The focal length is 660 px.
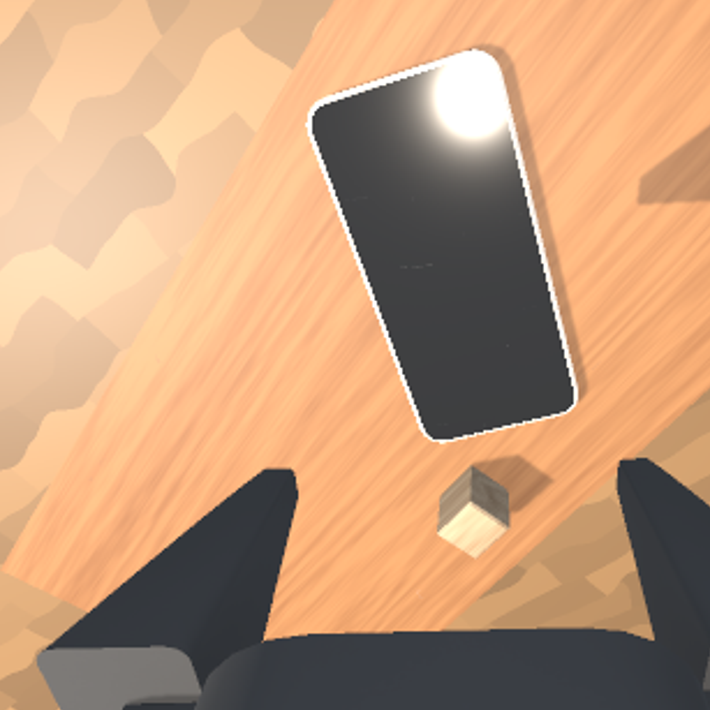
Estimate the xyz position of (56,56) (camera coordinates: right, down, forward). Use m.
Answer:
(-0.110, -0.113, 0.283)

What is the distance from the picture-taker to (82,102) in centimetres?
28.9

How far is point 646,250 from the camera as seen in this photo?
0.27 meters

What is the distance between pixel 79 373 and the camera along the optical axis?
13.62 inches

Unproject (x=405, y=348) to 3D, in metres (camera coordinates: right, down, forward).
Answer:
(0.025, -0.002, 0.300)

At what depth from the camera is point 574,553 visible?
34.6cm

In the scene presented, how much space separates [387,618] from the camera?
1.269 ft

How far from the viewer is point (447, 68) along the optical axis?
0.816 ft

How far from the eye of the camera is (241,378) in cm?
33.1

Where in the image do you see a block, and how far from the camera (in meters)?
(472,512), 0.304 meters

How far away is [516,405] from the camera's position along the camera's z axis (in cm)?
30.3

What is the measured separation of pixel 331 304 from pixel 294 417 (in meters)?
0.06

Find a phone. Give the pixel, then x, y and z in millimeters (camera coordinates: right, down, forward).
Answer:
[449,243], at (41, -46, 276)
